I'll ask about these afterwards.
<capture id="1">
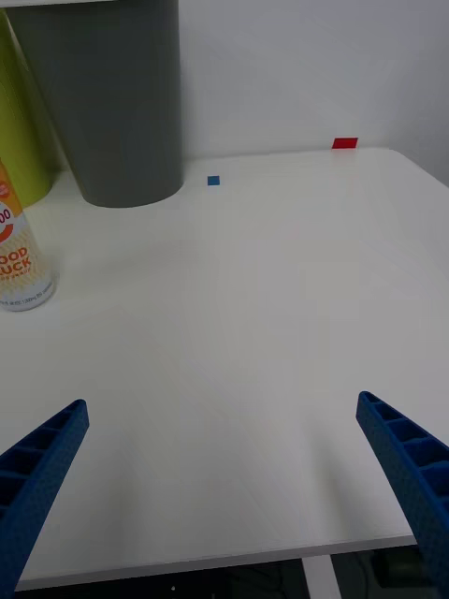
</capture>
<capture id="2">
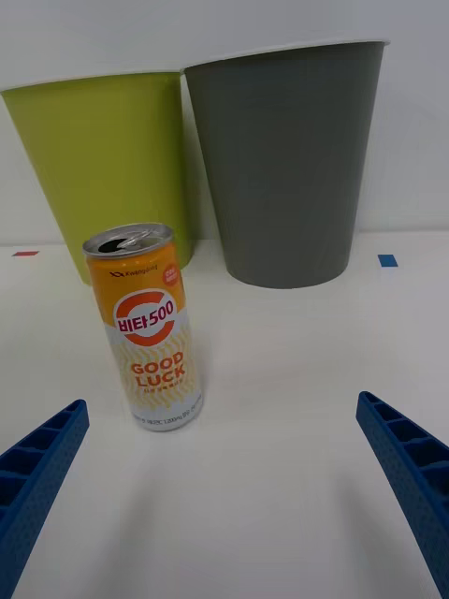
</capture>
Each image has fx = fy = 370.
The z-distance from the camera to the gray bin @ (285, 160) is 34.2 cm.
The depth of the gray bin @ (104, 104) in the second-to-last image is 42.4 cm.
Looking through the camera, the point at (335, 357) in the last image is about 30.9 cm away.
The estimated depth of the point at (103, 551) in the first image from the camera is 19.2 cm.
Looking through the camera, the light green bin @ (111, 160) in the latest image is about 38.2 cm away.
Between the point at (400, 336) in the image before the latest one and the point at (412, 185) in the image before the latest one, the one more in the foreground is the point at (400, 336) in the image before the latest one.
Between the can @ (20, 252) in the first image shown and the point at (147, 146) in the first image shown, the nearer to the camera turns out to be the can @ (20, 252) in the first image shown.
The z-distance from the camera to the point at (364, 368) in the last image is 29.3 cm.
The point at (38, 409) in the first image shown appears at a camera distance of 26.4 cm.
